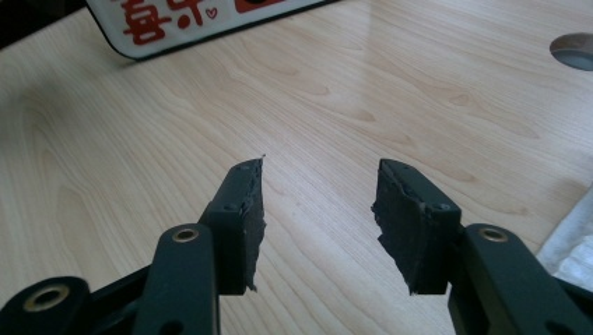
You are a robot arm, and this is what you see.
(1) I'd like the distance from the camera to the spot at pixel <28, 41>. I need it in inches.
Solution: ~17 inches
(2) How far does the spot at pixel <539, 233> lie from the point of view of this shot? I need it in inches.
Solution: ~7 inches
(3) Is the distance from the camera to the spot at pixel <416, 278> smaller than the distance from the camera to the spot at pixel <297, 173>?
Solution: yes
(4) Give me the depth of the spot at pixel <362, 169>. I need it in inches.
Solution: ~8 inches
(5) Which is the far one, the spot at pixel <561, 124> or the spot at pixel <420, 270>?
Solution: the spot at pixel <561, 124>
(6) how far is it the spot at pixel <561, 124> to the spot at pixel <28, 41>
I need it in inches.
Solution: ~24 inches
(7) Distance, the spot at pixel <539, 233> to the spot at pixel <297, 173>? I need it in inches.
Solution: ~6 inches
